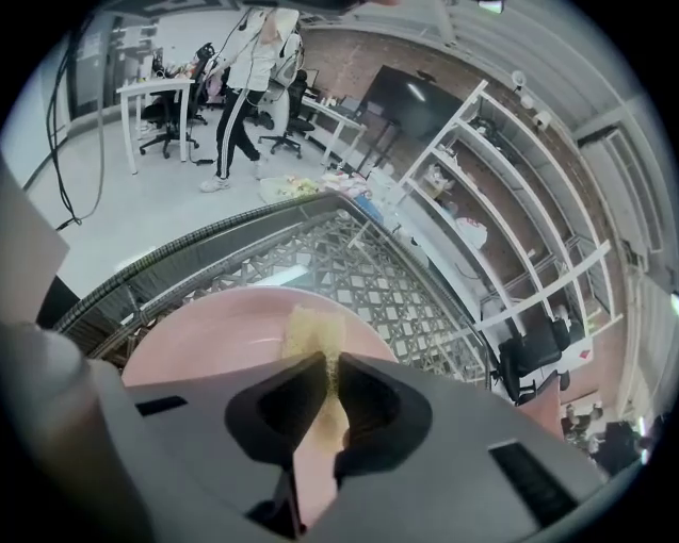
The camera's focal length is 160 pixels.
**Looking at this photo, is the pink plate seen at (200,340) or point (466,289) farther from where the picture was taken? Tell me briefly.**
Point (466,289) sits farther back.

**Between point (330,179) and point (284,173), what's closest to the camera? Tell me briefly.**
Point (330,179) is nearer the lens.

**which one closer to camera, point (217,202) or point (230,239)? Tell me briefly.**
Should be point (230,239).

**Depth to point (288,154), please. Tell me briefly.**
Point (288,154) sits about 1.834 metres away.

